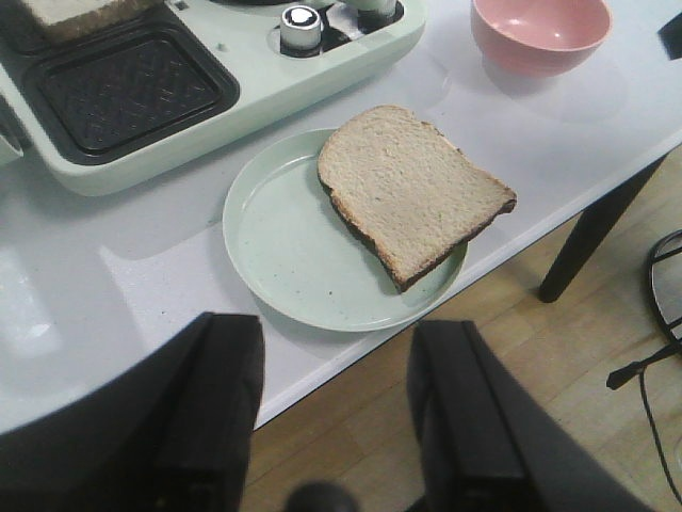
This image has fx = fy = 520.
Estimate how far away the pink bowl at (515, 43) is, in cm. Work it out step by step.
Real size ≈ 12.1 cm
Opposite edges: (474, 38), (603, 38)
Apparent size = 603 - 474 = 129 px
Depth = focal length × real size / apparent size = 520 × 12.1 / 129 = 48.8 cm
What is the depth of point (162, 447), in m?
0.077
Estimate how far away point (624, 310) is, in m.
1.294
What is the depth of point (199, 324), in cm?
10.7
